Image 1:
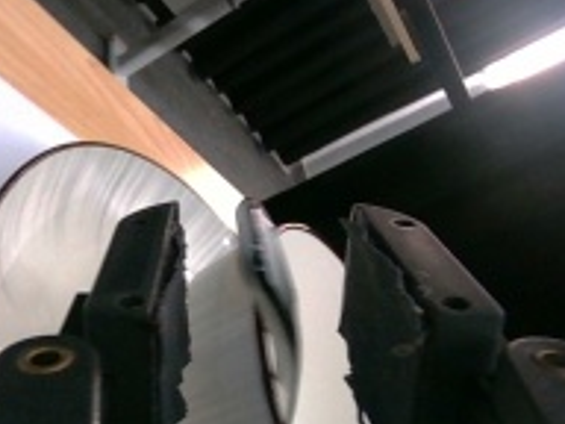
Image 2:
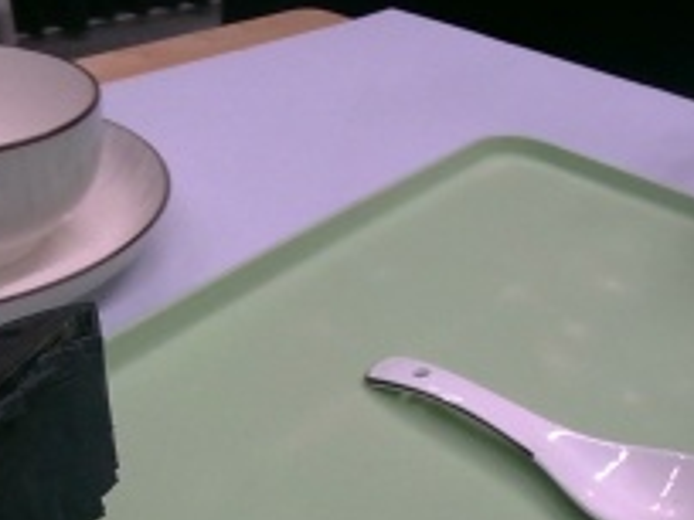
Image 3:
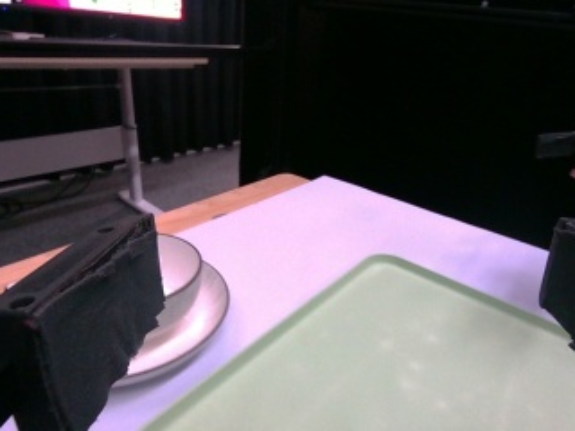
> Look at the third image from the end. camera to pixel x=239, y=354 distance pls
0.10 m.
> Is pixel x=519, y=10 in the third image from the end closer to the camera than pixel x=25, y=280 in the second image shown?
Nope.
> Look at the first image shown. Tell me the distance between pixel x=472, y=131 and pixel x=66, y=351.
1.44 m.
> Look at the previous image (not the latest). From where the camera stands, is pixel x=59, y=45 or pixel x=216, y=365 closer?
Pixel x=216, y=365.
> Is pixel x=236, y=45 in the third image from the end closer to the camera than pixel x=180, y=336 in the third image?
Nope.
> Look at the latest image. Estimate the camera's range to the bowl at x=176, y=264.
0.38 m.
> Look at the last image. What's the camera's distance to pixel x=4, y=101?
1.76 m.
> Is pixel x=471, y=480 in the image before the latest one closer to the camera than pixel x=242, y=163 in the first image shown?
Yep.
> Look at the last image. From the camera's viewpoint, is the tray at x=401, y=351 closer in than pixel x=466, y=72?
Yep.
